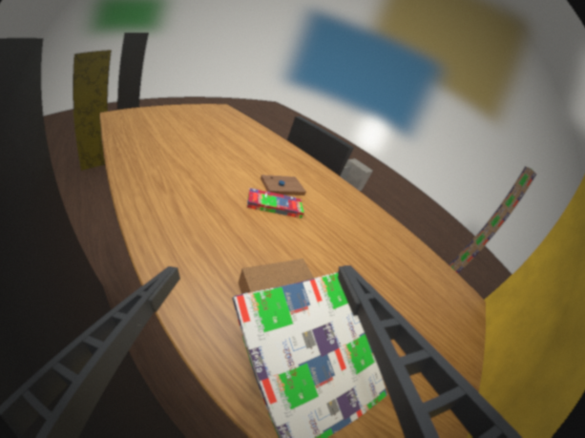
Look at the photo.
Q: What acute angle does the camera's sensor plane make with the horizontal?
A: 53°
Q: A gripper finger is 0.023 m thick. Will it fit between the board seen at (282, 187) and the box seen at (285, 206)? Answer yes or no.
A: no
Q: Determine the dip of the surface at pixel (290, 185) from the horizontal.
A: 1°
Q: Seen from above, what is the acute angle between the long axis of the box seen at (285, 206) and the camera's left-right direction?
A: 6°
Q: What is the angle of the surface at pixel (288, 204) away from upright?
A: 89°
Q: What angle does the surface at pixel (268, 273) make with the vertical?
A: 90°
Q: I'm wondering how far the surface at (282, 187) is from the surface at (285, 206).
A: 0.065 m
